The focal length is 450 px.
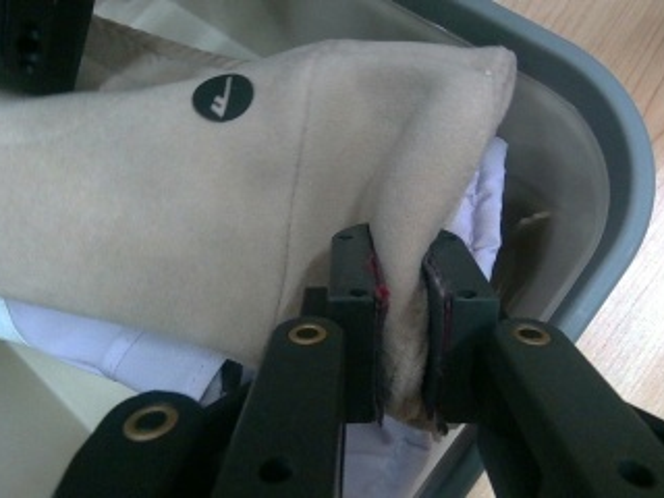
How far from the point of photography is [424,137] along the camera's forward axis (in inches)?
3.49

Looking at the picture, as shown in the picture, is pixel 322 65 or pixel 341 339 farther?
pixel 322 65

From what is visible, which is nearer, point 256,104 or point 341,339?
point 341,339

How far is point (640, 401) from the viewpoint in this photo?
0.155 metres

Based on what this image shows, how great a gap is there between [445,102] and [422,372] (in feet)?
0.175

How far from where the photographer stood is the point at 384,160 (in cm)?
9.6

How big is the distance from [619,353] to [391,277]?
0.123 meters

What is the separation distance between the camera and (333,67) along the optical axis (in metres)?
0.097

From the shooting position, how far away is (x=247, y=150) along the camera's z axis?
0.098 m

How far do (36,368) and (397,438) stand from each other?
18.2 centimetres

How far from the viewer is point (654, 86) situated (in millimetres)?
181

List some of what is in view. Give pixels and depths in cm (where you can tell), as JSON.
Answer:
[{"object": "beige cloth", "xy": [169, 208], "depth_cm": 9.9}, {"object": "round black label", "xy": [225, 98], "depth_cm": 9.7}, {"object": "white cloth", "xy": [480, 202]}]

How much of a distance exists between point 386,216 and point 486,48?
0.041 meters

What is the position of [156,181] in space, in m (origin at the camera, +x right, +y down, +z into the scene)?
(-0.038, -0.015, 0.099)

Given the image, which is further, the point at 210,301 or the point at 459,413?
the point at 210,301

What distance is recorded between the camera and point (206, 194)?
99 mm

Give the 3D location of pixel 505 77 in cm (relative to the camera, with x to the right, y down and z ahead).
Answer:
(3.5, -3.5, 9.1)

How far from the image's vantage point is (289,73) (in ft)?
0.319
